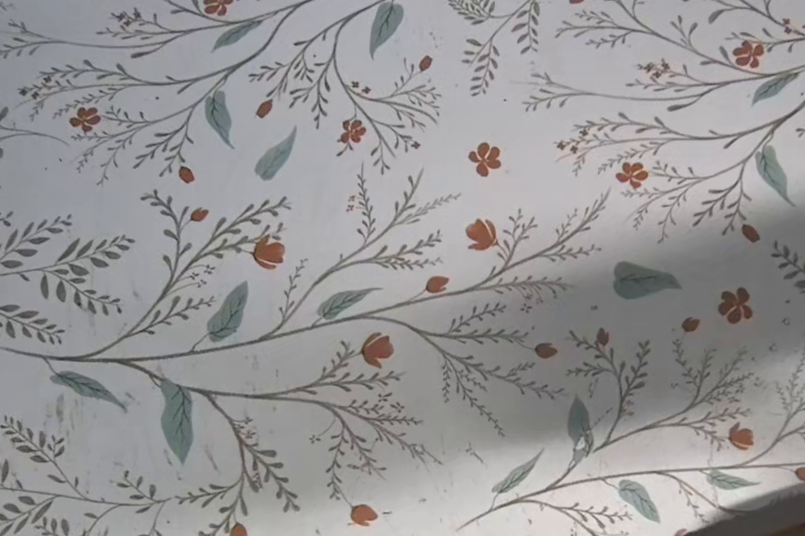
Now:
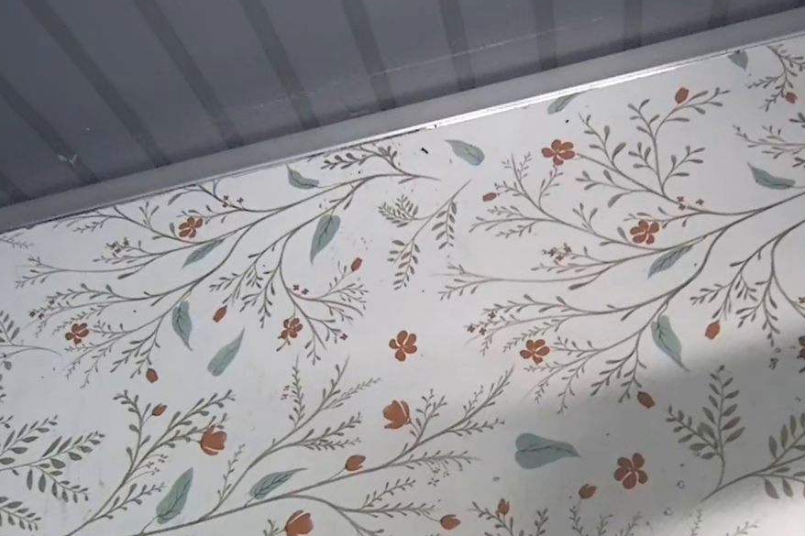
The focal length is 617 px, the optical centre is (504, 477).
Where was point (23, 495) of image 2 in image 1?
[38, 304]
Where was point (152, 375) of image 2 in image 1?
[187, 174]
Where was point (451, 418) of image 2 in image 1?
[543, 241]
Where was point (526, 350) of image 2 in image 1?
[623, 173]
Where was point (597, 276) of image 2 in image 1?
[698, 98]
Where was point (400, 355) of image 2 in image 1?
[482, 170]
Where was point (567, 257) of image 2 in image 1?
[665, 74]
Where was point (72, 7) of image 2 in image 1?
out of view
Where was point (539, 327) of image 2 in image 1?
[636, 149]
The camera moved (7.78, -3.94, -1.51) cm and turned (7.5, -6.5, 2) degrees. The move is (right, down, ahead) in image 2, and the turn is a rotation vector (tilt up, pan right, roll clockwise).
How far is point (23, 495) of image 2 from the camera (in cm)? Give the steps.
Same point in image 1: (38, 304)
Lens distortion: small, but non-square pixels can throw off triangulation
Depth ~ 34.8 cm
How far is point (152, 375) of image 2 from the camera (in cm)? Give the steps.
Same point in image 1: (187, 174)
Lens distortion: small, but non-square pixels can throw off triangulation
Depth ~ 36.0 cm
